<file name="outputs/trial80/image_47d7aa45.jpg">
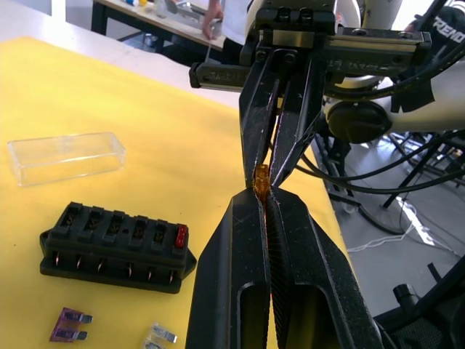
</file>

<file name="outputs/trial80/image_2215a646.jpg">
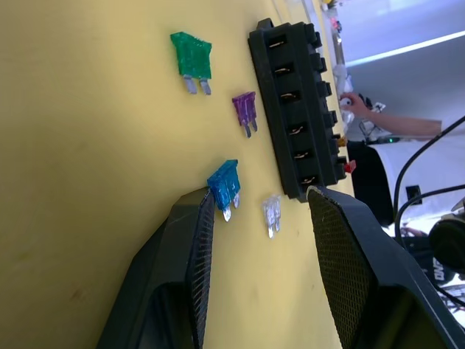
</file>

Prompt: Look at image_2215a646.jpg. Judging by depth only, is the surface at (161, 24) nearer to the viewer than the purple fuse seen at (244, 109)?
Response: yes

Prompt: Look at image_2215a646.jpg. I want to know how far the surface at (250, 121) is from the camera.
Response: approx. 0.150 m

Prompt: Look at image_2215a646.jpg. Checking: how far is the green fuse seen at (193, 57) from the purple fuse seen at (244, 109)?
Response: approx. 0.043 m

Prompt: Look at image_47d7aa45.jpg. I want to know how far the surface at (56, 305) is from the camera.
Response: approx. 0.178 m

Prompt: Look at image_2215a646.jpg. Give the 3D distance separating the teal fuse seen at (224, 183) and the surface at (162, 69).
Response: approx. 0.044 m

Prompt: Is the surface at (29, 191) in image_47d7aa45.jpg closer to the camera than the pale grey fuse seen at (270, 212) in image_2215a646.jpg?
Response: no

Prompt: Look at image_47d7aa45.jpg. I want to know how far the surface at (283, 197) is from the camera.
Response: approx. 0.084 m

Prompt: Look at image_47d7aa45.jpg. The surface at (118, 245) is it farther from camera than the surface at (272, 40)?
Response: yes

